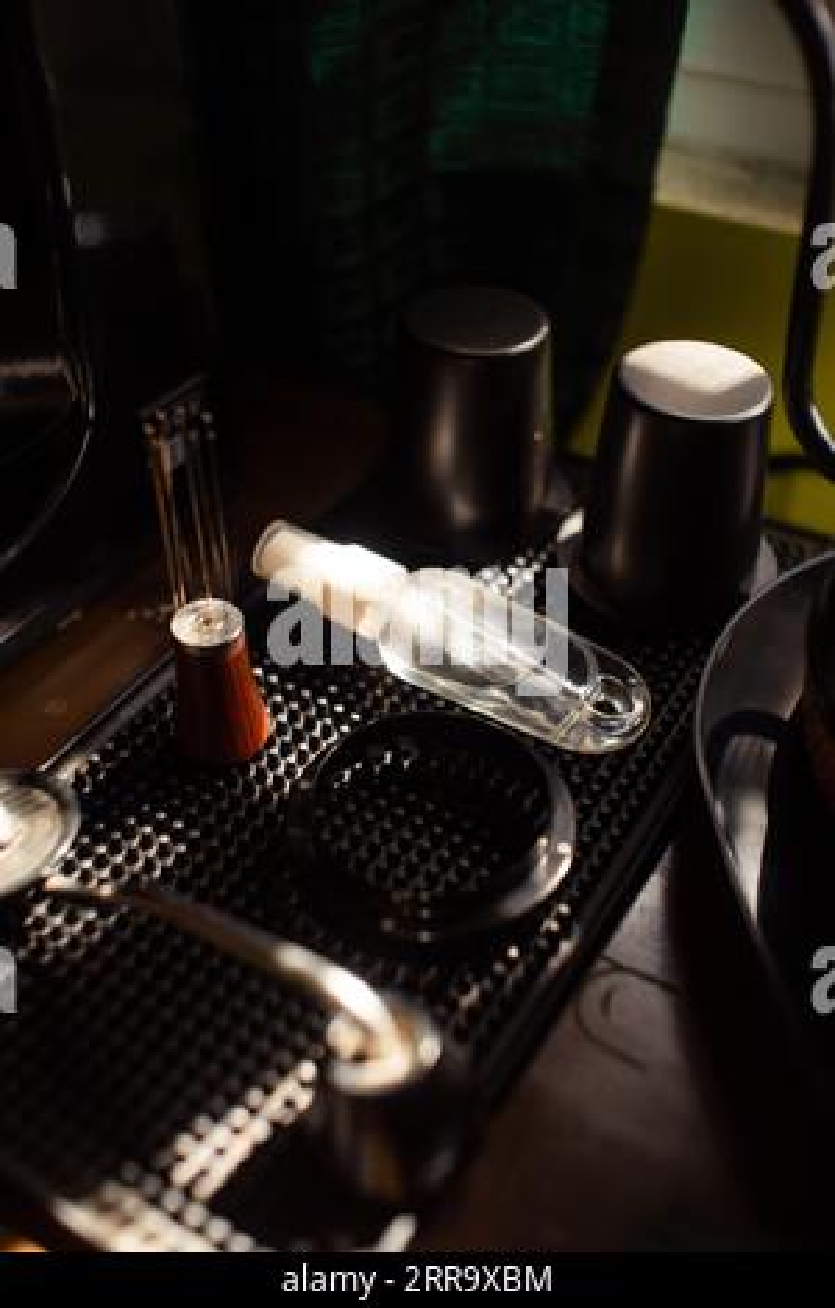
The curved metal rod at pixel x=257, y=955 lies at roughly 19 in from the camera.
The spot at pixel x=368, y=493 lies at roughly 27 in from the camera.
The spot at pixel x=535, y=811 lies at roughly 21 in from the camera.
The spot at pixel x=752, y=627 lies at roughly 23 in from the camera.
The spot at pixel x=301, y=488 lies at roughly 27 in from the camera.
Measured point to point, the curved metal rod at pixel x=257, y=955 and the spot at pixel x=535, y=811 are 4 in apart.
